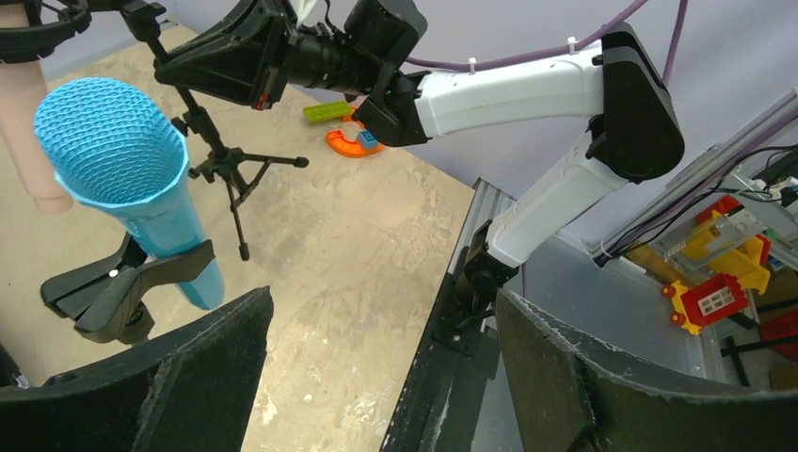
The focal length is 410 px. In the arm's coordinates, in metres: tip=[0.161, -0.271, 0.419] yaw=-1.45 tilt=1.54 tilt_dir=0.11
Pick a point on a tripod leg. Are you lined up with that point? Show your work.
Tripod leg: at (231, 193)
Where the gripper would land, going straight down: below the image
Gap right in the image ~ -0.117 m
Gap up in the image ~ 0.267 m
Image right, in the arm's axes = (cos(yaw), sin(yaw)) = (cos(-1.45), sin(-1.45)) = (0.121, -0.993)
Image up, in the arm's axes = (-sin(yaw), cos(yaw)) = (0.993, 0.121)
Move = gap right * image right + gap up * image up = -0.117 * (0.121, -0.993) + 0.267 * (0.993, 0.121) = (0.251, 0.148) m
New position = tip + move = (0.161, -0.271) + (0.251, 0.148) = (0.412, -0.123) m
Distance to move = sqrt(0.251**2 + 0.148**2) = 0.291 m
Lined up (within 0.02 m)? 0.291 >= 0.02, so no
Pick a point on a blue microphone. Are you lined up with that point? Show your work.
Blue microphone: at (112, 141)
Where the gripper would land, going straight down: below the image
Gap right in the image ~ -0.106 m
Gap up in the image ~ 0.042 m
Image right, in the arm's axes = (cos(yaw), sin(yaw)) = (cos(-1.45), sin(-1.45)) = (0.121, -0.993)
Image up, in the arm's axes = (-sin(yaw), cos(yaw)) = (0.993, 0.121)
Move = gap right * image right + gap up * image up = -0.106 * (0.121, -0.993) + 0.042 * (0.993, 0.121) = (0.029, 0.110) m
New position = tip + move = (0.161, -0.271) + (0.029, 0.110) = (0.190, -0.161) m
Distance to move = sqrt(0.029**2 + 0.110**2) = 0.114 m
Lined up (within 0.02 m)? 0.114 >= 0.02, so no
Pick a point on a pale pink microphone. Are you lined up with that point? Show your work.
Pale pink microphone: at (23, 87)
Where the gripper would land, going straight down: below the image
Gap right in the image ~ -0.228 m
Gap up in the image ~ 0.170 m
Image right, in the arm's axes = (cos(yaw), sin(yaw)) = (cos(-1.45), sin(-1.45)) = (0.121, -0.993)
Image up, in the arm's axes = (-sin(yaw), cos(yaw)) = (0.993, 0.121)
Move = gap right * image right + gap up * image up = -0.228 * (0.121, -0.993) + 0.170 * (0.993, 0.121) = (0.141, 0.247) m
New position = tip + move = (0.161, -0.271) + (0.141, 0.247) = (0.302, -0.024) m
Distance to move = sqrt(0.141**2 + 0.247**2) = 0.284 m
Lined up (within 0.02 m)? 0.284 >= 0.02, so no
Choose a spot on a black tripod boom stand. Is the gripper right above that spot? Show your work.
Black tripod boom stand: at (198, 118)
Where the gripper would land, going straight down: below the image
Gap right in the image ~ -0.153 m
Gap up in the image ~ 0.272 m
Image right, in the arm's axes = (cos(yaw), sin(yaw)) = (cos(-1.45), sin(-1.45)) = (0.121, -0.993)
Image up, in the arm's axes = (-sin(yaw), cos(yaw)) = (0.993, 0.121)
Move = gap right * image right + gap up * image up = -0.153 * (0.121, -0.993) + 0.272 * (0.993, 0.121) = (0.252, 0.185) m
New position = tip + move = (0.161, -0.271) + (0.252, 0.185) = (0.413, -0.086) m
Distance to move = sqrt(0.252**2 + 0.185**2) = 0.313 m
Lined up (within 0.02 m)? 0.313 >= 0.02, so no
